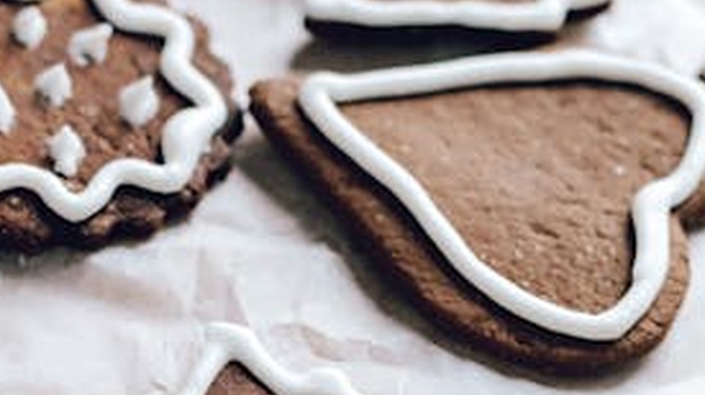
For the log: distance between the chocolate cookie at 519,196 and pixel 344,137 (centimeters)? Tell me briefly.
Around 3 centimetres.
In this picture, how far from the camera is the chocolate cookie at 519,196 (centimeters)? Tell me briefly.
Close to 51 centimetres.
Estimate the true distance between pixel 275,306 and pixel 698,344. Answer in centimeters. Answer in a sentence.
I'd say 7 centimetres.
what is distance of pixel 344,137 to the camera
Answer in centimeters. Answer in a sentence.
Pixel 344,137 sits about 51 centimetres away.
What's the camera depth reading for pixel 275,306 (centimeters)? Tell me briefly.
Roughly 51 centimetres from the viewpoint.
What's the depth of pixel 203,244 in this frame (centimeters)? Tell me briefly.
Roughly 51 centimetres from the viewpoint.
From this vantage point, how far off is pixel 698,344 (centimeters)? Answer in a sentence.
It's roughly 51 centimetres from the lens.
